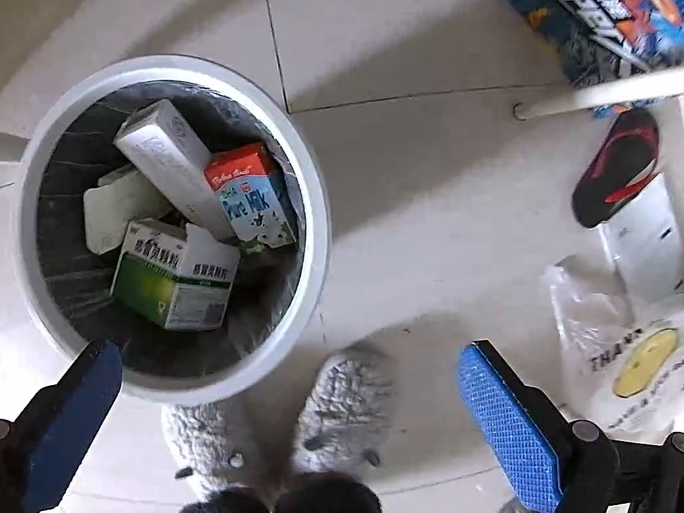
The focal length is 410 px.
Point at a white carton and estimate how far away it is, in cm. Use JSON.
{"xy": [158, 140], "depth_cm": 29.3}
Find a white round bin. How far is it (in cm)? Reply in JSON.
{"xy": [62, 277], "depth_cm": 30.8}
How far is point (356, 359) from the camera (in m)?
0.502
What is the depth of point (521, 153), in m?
0.492
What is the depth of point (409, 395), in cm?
52.7
